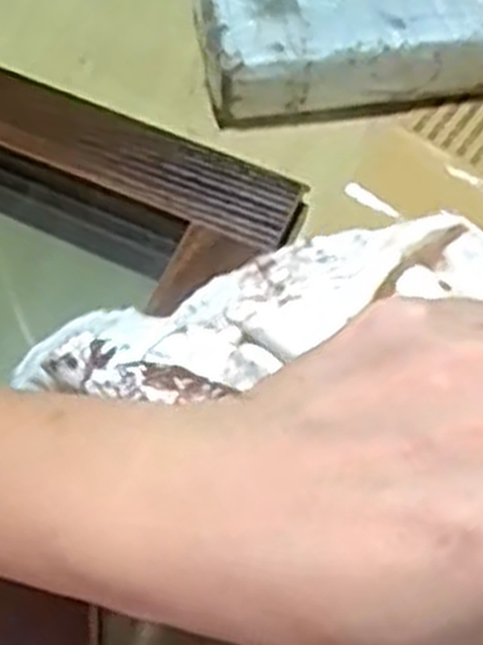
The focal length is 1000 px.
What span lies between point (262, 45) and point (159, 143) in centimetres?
9.8

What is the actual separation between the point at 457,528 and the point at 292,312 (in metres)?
0.09

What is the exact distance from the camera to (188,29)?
63.6cm

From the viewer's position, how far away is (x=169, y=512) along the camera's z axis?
22.8 cm

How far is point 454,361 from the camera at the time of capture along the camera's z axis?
0.759 feet

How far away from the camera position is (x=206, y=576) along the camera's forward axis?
0.22 meters

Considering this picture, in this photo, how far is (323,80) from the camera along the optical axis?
23.85 inches

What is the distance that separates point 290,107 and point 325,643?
0.44m

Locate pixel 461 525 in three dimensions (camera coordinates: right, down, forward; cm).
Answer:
(4.5, 4.2, 21.3)

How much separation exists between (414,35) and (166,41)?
6.00 inches

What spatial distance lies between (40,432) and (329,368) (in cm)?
7.3

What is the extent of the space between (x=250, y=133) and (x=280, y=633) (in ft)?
1.48

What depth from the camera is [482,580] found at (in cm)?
21.0

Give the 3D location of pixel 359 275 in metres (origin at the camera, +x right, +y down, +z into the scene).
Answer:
(0.032, -0.013, 0.281)

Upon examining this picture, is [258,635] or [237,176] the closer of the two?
[258,635]

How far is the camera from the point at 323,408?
238 millimetres

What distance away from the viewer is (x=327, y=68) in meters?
0.60

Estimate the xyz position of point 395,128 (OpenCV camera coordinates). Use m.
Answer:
(0.095, -0.121, 0.648)

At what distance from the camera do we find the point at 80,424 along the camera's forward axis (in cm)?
24.9
